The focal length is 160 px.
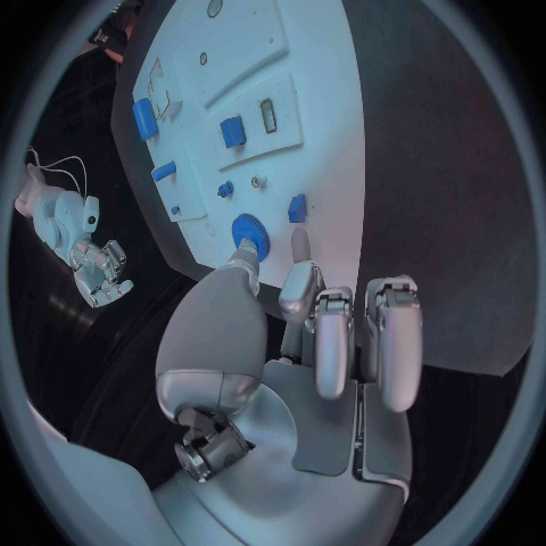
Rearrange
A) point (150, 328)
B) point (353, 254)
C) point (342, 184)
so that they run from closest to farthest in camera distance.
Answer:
point (342, 184), point (353, 254), point (150, 328)

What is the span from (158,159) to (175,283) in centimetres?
102.0

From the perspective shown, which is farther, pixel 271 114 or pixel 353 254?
pixel 353 254

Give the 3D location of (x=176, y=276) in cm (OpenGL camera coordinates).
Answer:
(-76.5, -1.6, -106.0)

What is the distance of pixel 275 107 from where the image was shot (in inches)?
4.26

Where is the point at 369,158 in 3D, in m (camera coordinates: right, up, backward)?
(0.081, 0.081, -0.106)

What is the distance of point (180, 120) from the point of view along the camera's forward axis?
0.503 ft

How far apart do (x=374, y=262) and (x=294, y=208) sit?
106 mm

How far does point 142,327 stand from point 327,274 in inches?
46.97

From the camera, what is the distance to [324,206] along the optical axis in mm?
152

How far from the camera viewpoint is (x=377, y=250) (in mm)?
150

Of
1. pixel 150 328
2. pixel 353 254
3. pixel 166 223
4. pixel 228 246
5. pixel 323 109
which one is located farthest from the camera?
pixel 150 328

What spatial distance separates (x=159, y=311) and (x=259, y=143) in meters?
1.12

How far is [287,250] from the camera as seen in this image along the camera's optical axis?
211 millimetres

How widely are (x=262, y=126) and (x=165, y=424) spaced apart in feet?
2.61

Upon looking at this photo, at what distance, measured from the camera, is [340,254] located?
17.4cm

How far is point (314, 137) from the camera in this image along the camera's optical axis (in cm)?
11.6

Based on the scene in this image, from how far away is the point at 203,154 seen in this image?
17.3 centimetres

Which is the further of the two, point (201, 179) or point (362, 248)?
point (201, 179)

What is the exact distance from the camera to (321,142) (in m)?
0.12

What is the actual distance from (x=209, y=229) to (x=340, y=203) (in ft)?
0.74

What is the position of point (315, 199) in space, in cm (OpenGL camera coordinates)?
(4.2, 6.3, -15.3)

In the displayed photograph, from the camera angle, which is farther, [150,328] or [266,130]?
[150,328]
